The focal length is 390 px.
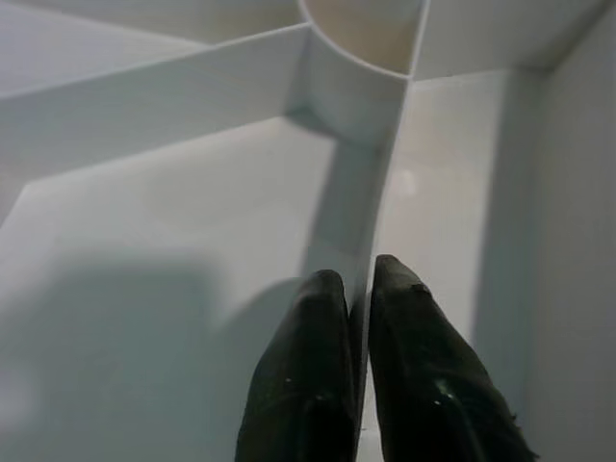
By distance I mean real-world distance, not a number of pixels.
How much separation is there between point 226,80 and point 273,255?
0.207ft

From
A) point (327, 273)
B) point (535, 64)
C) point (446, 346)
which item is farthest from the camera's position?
point (535, 64)

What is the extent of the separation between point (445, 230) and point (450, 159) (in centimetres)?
3.1

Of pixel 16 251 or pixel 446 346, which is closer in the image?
pixel 446 346

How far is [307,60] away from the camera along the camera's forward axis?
13.6 centimetres

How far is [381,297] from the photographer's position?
0.259ft

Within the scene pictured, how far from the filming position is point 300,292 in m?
0.08

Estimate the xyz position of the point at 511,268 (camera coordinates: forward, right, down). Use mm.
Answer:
(142, 73, 14)

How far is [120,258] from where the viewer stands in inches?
5.51

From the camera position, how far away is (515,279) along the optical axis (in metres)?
0.14

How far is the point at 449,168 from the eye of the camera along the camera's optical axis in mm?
155

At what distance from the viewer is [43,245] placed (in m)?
0.14

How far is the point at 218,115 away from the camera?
0.488ft

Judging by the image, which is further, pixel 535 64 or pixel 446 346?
pixel 535 64

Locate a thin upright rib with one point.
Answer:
(371,220)

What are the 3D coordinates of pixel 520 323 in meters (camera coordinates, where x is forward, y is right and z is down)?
(0.133, 0.071, 0.032)

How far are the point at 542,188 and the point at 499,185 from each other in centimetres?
1.6

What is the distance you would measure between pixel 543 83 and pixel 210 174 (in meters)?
0.15
